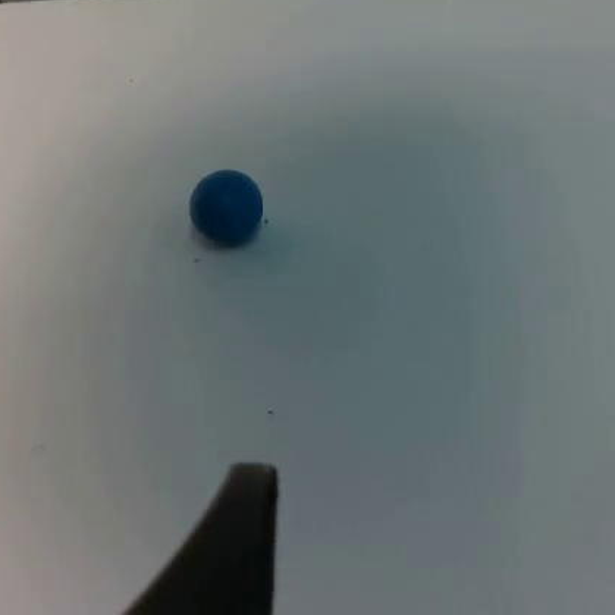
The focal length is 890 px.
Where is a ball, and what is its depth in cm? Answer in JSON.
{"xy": [226, 204], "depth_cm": 50.8}
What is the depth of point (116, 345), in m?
0.496
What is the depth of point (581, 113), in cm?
59.1
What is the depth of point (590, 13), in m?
0.665
